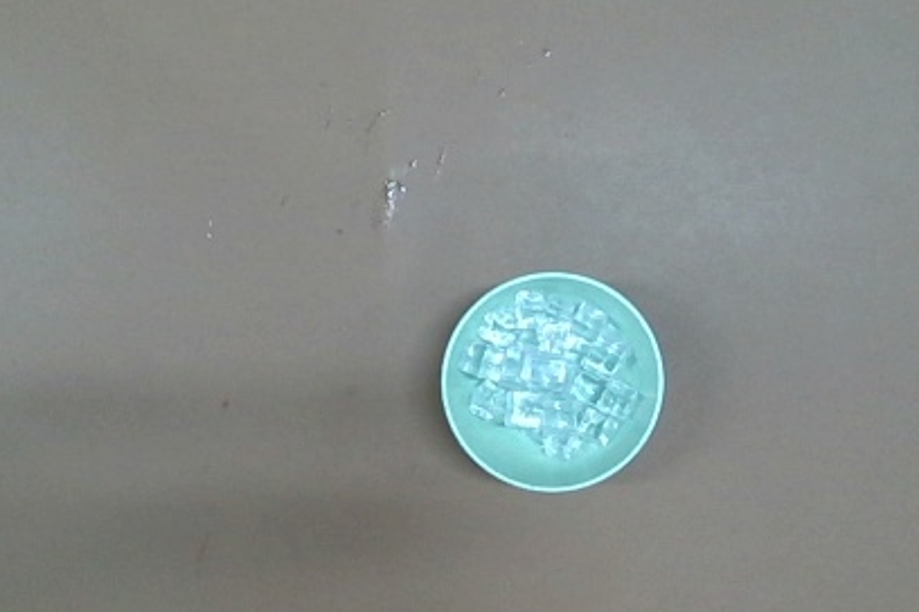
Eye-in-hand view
Let's figure out how wide the bowl located at <501, 451> is. No need to be exact.
137 millimetres
